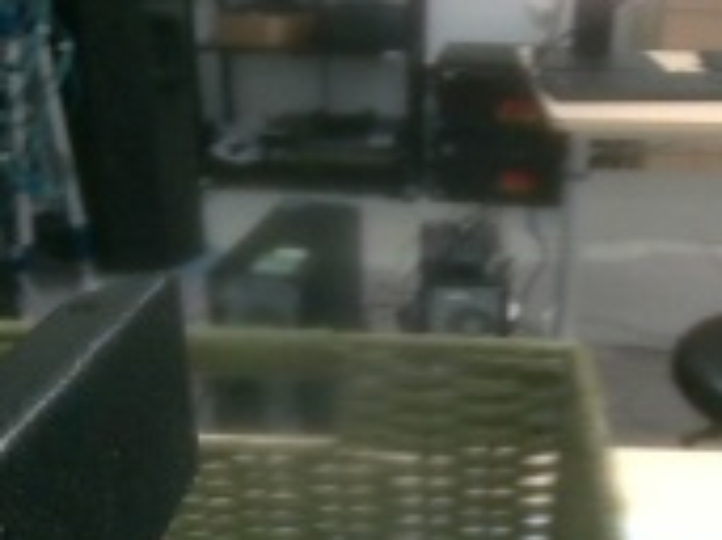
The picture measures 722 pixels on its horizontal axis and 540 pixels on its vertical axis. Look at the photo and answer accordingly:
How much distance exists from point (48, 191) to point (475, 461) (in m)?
1.990

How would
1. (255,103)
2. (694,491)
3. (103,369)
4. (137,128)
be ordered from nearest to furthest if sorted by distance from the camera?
(103,369) < (694,491) < (137,128) < (255,103)

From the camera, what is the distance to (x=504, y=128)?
272.4 cm

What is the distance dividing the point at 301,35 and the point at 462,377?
8.665ft

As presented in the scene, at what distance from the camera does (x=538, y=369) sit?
1.083 ft

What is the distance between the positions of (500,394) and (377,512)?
0.073 metres

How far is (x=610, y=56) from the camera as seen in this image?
1.680 metres

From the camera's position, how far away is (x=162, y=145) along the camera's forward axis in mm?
2303

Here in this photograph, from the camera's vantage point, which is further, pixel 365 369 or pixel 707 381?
pixel 707 381

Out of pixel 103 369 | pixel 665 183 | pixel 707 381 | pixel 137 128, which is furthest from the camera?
pixel 137 128

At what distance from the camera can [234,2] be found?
314.8cm

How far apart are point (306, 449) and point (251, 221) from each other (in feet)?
7.721

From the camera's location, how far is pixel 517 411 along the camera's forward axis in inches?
13.36

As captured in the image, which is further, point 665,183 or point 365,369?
point 665,183

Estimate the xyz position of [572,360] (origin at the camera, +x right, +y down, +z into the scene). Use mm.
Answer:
(76, 33, 324)

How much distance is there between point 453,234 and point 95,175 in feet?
3.399

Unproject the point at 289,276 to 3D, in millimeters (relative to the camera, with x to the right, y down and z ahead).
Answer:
(-112, 11, 1507)

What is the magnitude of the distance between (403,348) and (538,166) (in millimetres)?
2490

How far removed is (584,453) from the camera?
0.918ft

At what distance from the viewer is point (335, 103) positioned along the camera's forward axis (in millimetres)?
3181

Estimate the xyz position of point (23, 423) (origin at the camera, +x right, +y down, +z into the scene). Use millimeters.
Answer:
(-25, 12, 71)

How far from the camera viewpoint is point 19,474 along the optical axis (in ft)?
0.228
